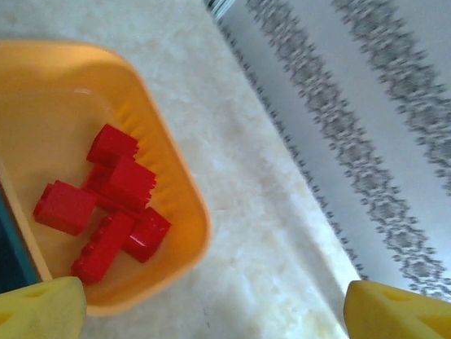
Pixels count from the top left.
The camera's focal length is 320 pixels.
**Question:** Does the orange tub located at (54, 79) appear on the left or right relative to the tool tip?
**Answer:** left

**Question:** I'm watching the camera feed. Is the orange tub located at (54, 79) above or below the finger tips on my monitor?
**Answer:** above

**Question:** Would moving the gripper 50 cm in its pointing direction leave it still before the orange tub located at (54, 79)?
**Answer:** no

